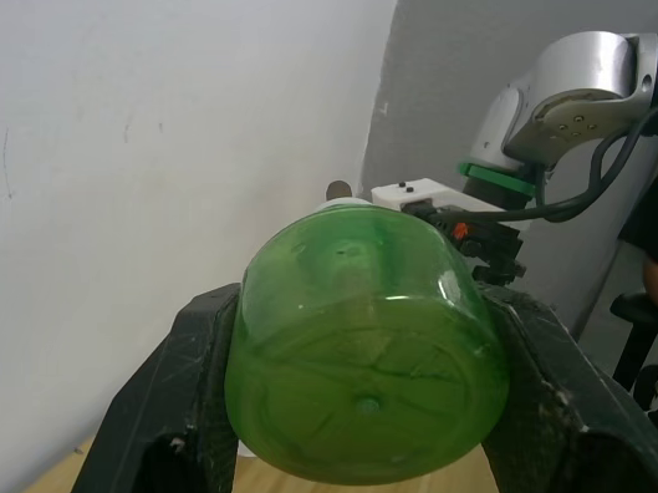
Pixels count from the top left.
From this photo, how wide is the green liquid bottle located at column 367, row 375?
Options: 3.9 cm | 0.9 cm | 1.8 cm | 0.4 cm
3.9 cm
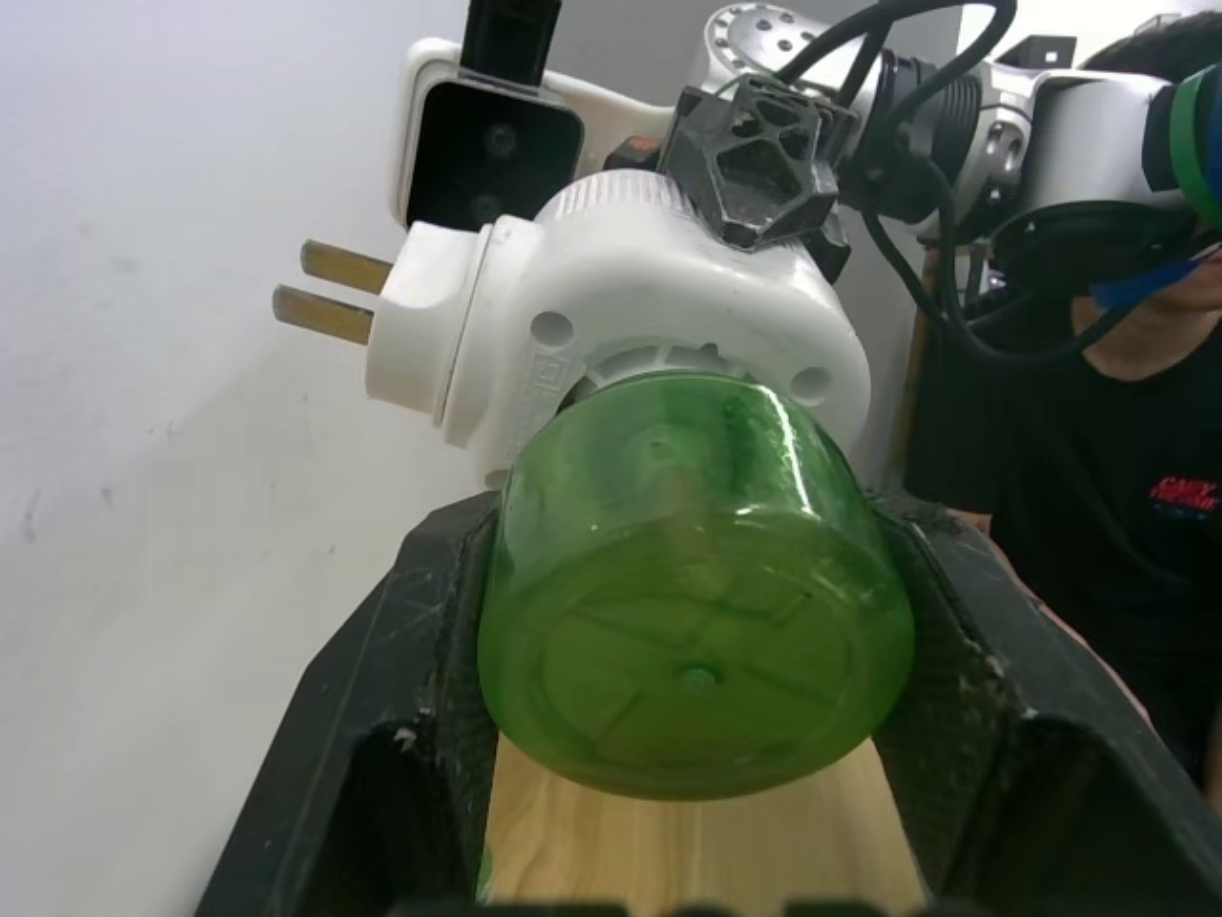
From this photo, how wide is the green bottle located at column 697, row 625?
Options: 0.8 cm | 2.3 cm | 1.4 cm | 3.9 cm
3.9 cm
